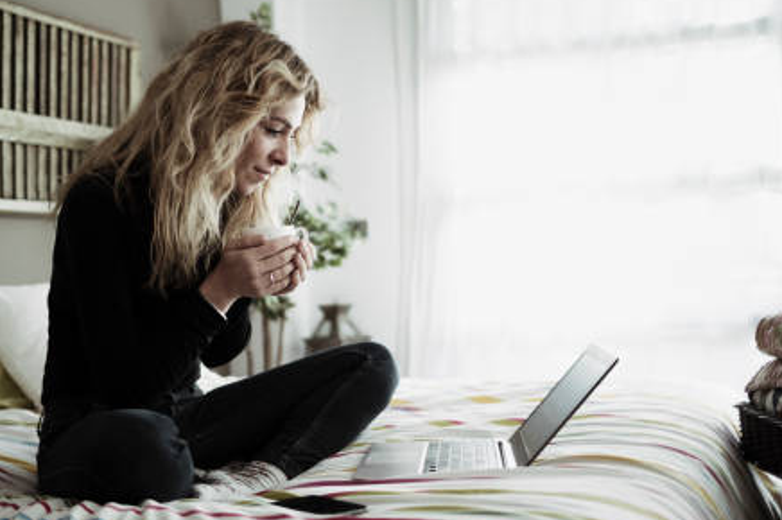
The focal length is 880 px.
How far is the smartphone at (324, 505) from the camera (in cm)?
106.8
